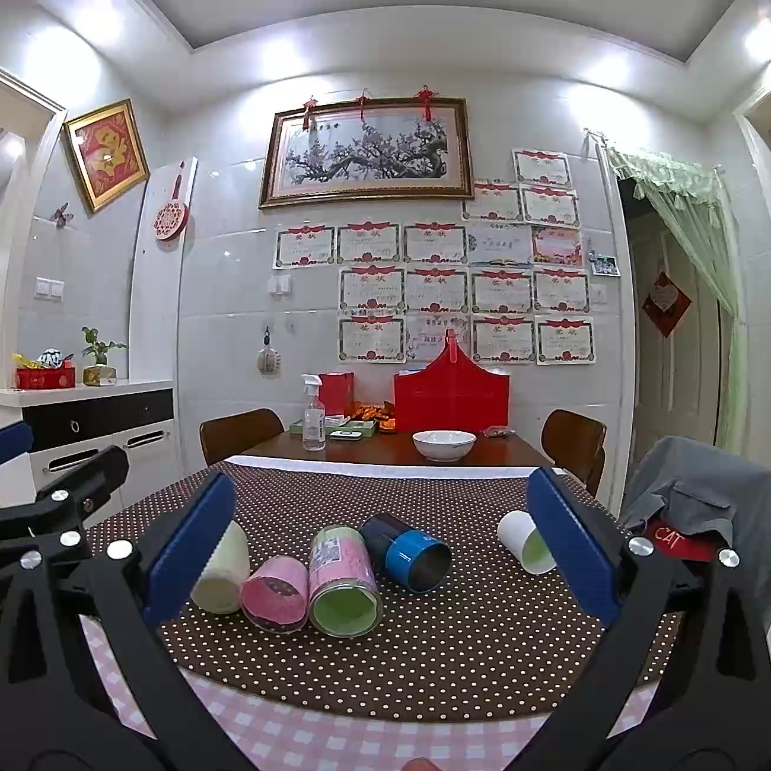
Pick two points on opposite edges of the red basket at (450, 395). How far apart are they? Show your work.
Physical size ≈ 42.1 cm
Edge pixels: (393, 382), (509, 382)
Size in the image = 509 - 393 = 116 px
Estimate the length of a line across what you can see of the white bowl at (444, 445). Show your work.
Physical size ≈ 15.0 cm
Edge pixels: (414, 446), (472, 446)
Size in the image = 472 - 414 = 58 px
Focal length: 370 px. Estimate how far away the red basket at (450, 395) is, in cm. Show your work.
Distance from the camera = focal length · physical size / size in the image = 370 · 42.1 / 116 = 134.3 cm
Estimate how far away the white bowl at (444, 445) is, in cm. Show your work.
Distance from the camera = focal length · physical size / size in the image = 370 · 15.0 / 58 = 95.7 cm
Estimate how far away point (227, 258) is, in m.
1.596
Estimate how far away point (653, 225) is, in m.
1.840
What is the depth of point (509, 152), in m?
1.426
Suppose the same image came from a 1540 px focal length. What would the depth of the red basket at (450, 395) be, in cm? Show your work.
Distance from the camera = focal length · physical size / size in the image = 1540 · 42.1 / 116 = 558.9 cm
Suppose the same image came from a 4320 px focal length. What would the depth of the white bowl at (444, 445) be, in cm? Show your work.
Distance from the camera = focal length · physical size / size in the image = 4320 · 15.0 / 58 = 1117.2 cm
